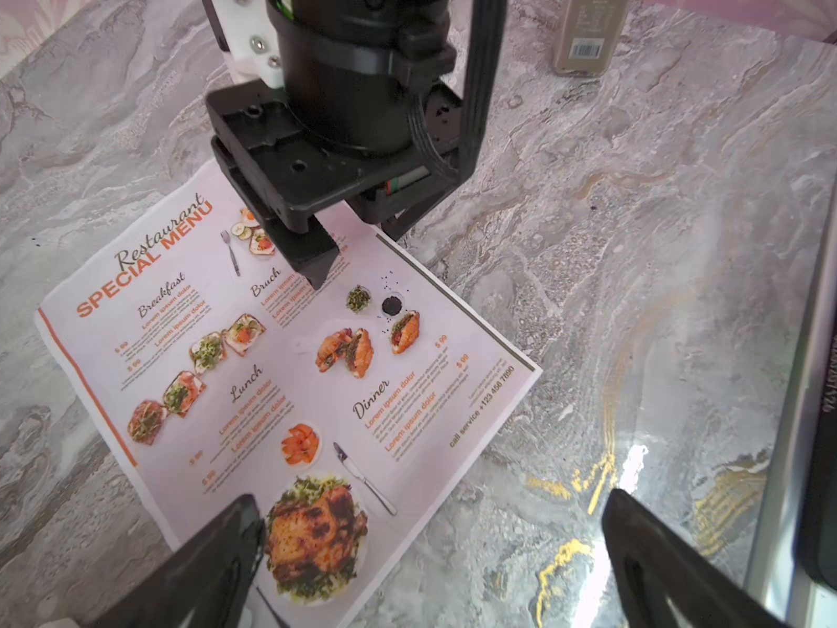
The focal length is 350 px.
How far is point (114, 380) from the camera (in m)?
0.234
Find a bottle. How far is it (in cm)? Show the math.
Position in the image: (583, 32)
Endpoints: (559, 27), (617, 43)
Size in pixels = √((617 − 559)² + (43 − 27)²) = 60 px
True size ≈ 4.5 cm
Depth = focal length × true size / size in pixels = 350 × 4.5 / 60 = 26.2 cm
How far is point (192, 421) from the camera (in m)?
0.220
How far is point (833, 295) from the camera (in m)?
0.211
